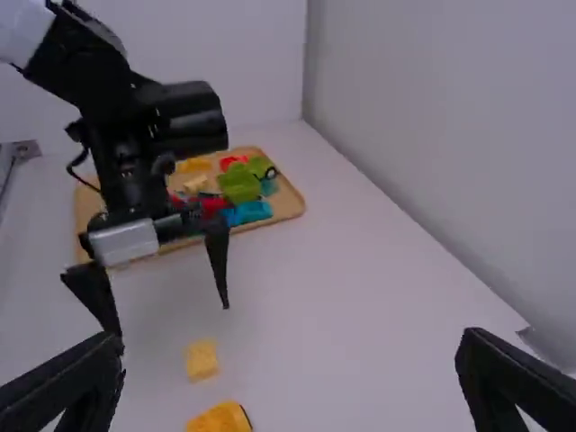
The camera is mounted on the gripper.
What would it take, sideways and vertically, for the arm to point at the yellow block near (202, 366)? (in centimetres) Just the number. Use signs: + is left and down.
+9.7, +24.2
